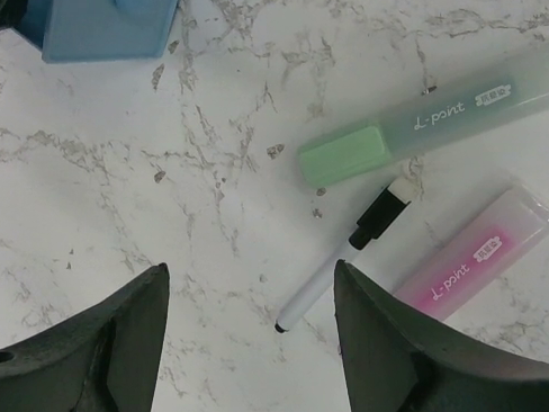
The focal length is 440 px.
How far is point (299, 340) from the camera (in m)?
0.26
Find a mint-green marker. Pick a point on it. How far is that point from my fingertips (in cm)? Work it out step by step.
Where the fingertips would meet: at (250, 271), depth ≈ 14.9 cm
Mint-green marker: at (532, 82), depth ≈ 16.8 cm
Ahead = object depth − fingertip depth = 16.8 − 14.9 = 1.9 cm
Right of the fingertips ≈ 10.9 cm
Down from the fingertips ≈ -7.0 cm
Straight-line distance = √(ahead² + right² + down²) = √(1.9² + 10.9² + (-7.0)²) = 13.1 cm
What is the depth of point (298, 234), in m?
0.24
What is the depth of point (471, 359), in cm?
7.0
